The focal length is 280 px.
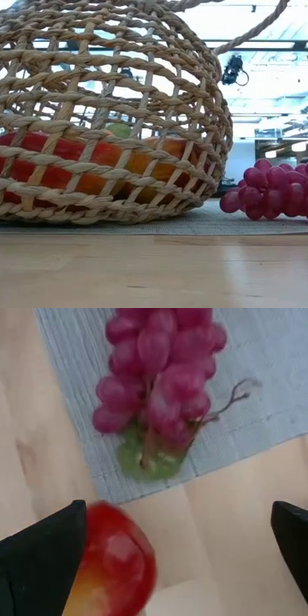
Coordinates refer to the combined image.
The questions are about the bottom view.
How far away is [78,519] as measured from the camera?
9.3cm

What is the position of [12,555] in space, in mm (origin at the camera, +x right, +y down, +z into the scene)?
(-32, 21, 63)

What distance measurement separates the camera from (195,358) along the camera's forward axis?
0.485 feet

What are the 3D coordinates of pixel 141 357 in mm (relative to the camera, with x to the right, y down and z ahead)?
(-6, -53, 140)

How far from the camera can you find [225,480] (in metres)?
0.180

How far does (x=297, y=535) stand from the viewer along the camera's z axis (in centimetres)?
9.0

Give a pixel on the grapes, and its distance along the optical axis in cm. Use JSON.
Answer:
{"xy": [160, 371], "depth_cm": 14.0}

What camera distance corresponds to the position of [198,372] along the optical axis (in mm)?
133

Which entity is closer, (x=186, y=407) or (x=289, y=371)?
(x=186, y=407)

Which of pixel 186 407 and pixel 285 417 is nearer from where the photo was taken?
pixel 186 407

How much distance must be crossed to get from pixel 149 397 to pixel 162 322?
39 mm

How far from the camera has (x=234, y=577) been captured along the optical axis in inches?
6.79

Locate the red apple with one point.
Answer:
(110, 559)

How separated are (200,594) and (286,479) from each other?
3.67 inches

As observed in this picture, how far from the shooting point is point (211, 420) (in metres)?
0.184

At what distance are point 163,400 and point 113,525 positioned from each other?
0.220ft

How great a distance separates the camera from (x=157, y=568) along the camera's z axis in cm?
16.8

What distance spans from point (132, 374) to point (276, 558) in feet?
0.474
